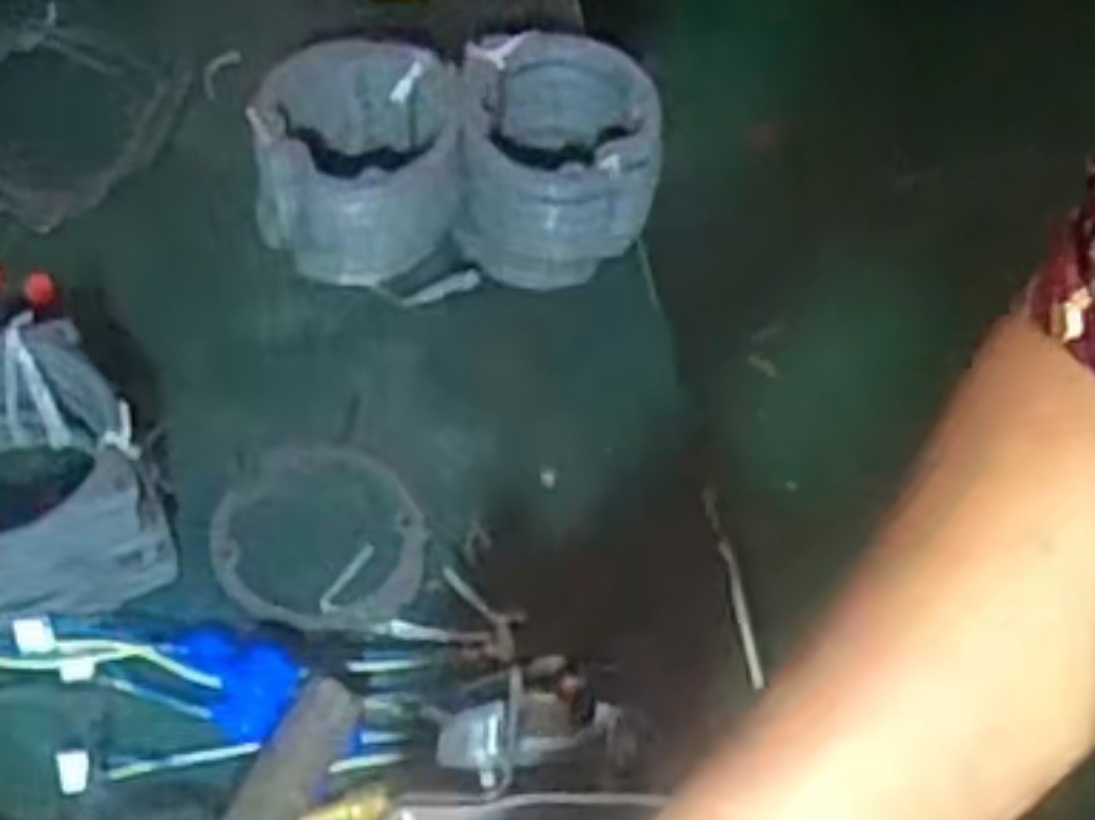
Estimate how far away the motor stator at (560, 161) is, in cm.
85.8
